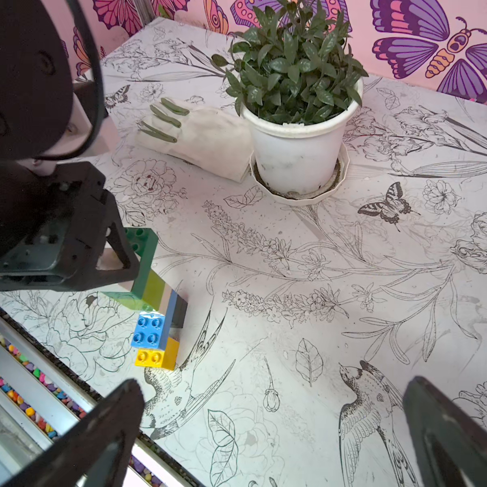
State whether the giraffe at pixel (155, 312) appears left or right of the gripper. -> left
I need the approach-axis distance from the fingertips to the giraffe at pixel (155, 312). -> 17.6 centimetres
